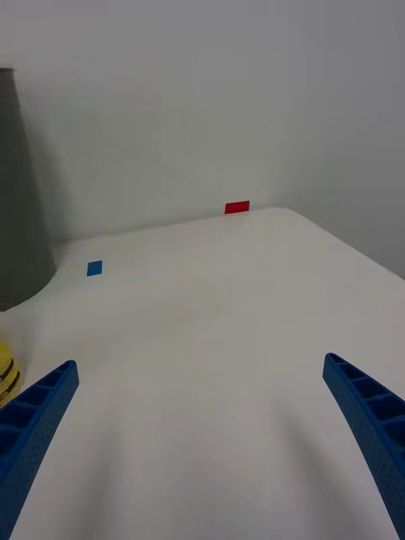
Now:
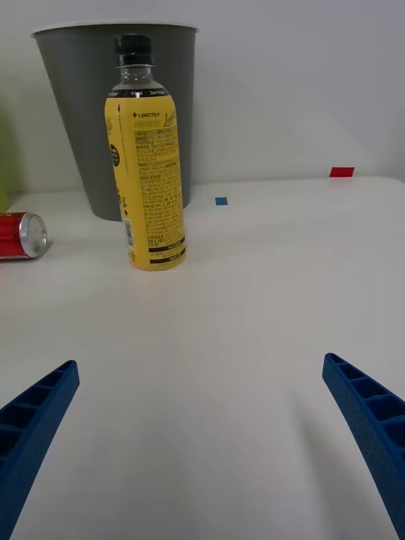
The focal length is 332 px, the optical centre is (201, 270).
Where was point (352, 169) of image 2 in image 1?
[247, 202]
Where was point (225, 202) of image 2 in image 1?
[100, 270]
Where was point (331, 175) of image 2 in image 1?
[225, 212]
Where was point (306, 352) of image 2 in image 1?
out of view
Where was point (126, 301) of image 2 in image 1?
out of view
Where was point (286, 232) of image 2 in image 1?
[166, 313]
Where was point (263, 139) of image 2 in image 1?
[141, 183]
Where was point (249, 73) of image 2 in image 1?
[108, 112]
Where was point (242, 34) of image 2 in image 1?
[89, 67]
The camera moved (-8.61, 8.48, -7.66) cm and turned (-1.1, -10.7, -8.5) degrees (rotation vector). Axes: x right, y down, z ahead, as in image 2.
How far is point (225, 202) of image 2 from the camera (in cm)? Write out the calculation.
Match in image 1: (100, 270)
Lens distortion: small
Corrected for the turn = (100, 270) rotated by (1.1, 10.7, 8.5) degrees = (166, 254)
Shift in x = 166 - 225 = -59 px
Pixels from centre = 166 - 201 = -35 px
Depth = (focal length * move right - pixels from centre * move ahead) / shift = (332 * (-8.61) - (-35) * (-7.66)) / (-59) = (-2858.52 - 268.1) / (-59) = -3126.62 / (-59) = 53.0 cm
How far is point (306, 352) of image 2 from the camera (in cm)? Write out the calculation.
Match in image 1: out of view, so can't triangulate
Estimated depth ~ 24.0 cm
